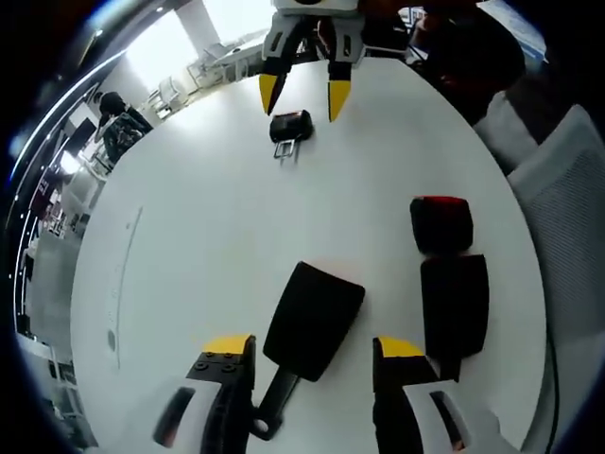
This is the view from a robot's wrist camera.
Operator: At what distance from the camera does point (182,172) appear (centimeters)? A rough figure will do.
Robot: 27 centimeters.
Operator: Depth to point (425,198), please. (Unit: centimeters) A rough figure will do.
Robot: Approximately 14 centimeters.
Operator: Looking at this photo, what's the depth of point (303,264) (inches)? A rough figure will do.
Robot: It's roughly 5 inches from the lens.
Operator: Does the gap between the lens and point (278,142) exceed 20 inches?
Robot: Nope
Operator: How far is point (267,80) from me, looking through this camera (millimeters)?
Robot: Estimated at 153 millimeters.
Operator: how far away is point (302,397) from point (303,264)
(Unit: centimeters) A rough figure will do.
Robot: My estimate is 11 centimeters.
